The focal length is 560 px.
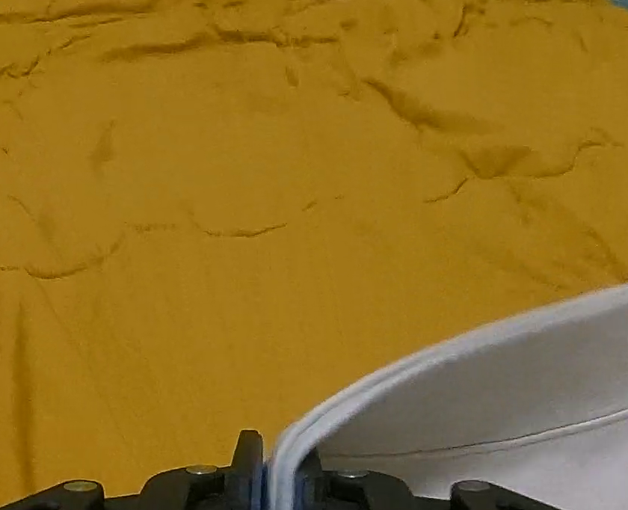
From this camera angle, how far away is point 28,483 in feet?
0.58

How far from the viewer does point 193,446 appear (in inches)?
7.54

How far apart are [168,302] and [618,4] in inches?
66.89

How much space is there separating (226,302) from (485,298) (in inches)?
4.77

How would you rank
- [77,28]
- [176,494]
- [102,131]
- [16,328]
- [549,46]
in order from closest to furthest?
[176,494], [16,328], [102,131], [549,46], [77,28]

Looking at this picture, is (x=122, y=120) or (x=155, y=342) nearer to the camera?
(x=155, y=342)

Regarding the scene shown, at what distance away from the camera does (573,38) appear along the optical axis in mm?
629

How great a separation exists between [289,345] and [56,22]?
803 millimetres

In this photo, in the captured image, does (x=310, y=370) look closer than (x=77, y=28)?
Yes

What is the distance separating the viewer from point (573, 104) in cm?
43.7

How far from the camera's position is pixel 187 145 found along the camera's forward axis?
40.5 cm

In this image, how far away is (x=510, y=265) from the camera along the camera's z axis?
0.890 feet

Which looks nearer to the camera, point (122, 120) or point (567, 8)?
point (122, 120)

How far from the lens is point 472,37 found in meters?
0.61

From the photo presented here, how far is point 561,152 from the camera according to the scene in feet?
1.19

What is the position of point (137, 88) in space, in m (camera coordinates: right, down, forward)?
(-0.178, -0.174, 0.533)

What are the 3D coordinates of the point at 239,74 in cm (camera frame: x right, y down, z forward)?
(-7.3, -18.4, 54.0)

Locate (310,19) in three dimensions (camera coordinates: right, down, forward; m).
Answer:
(-0.001, -0.324, 0.715)

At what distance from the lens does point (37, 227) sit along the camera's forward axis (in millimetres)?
320

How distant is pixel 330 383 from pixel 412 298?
2.47 inches

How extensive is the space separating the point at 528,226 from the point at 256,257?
0.15m

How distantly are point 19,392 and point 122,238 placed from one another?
118mm

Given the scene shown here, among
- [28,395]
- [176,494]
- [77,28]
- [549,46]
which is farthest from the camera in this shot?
[77,28]
